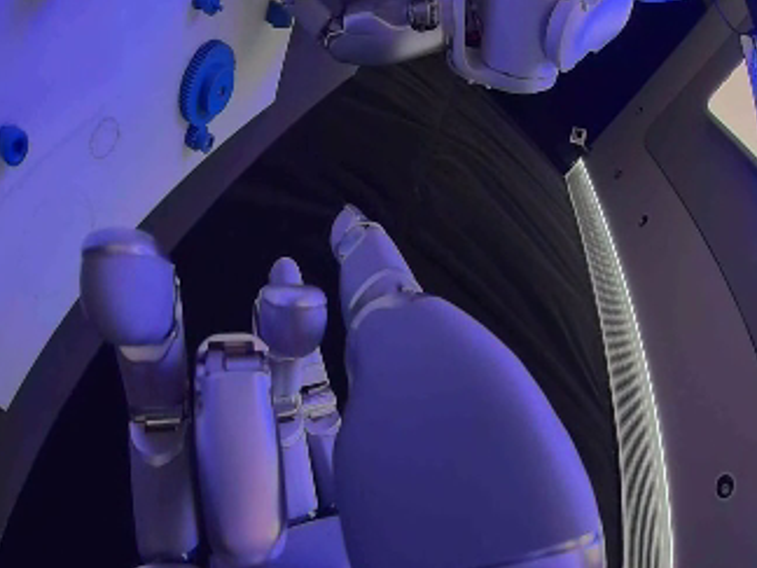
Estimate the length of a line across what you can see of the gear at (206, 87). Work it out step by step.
Physical size ≈ 7.6 cm
Opposite edges: (184, 141), (224, 43)
Size in the image = sqrt((224 - 184)^2 + (141 - 43)^2) = 106 px
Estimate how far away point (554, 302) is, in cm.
137.4
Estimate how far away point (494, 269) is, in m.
1.19
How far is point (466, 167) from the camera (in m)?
1.42
